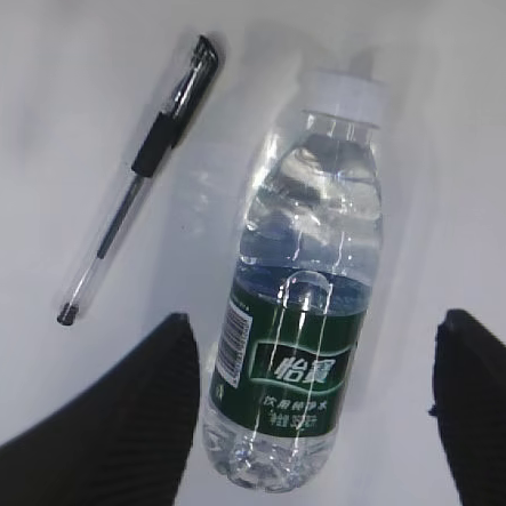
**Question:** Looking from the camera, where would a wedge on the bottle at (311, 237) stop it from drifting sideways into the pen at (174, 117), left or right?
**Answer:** left

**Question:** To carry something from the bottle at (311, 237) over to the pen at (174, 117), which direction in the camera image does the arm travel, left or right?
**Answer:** left

